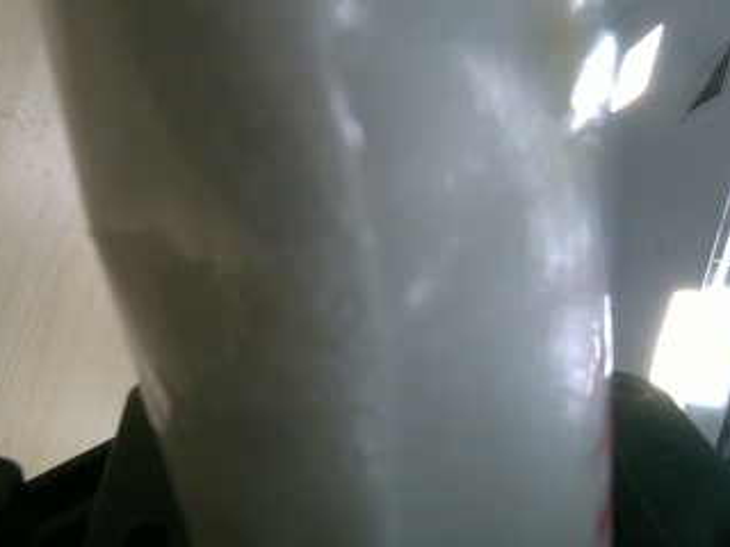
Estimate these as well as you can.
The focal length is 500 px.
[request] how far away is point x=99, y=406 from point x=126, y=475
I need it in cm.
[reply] Straight line: 34.3 cm.
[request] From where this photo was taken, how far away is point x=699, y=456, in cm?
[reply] Maybe 6.6 cm.
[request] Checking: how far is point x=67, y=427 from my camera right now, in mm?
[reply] Estimated at 311 mm.
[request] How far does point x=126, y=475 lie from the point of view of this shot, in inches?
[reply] Maybe 2.3 in.
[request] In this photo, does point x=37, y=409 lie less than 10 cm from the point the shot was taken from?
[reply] no
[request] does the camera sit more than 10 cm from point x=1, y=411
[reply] yes
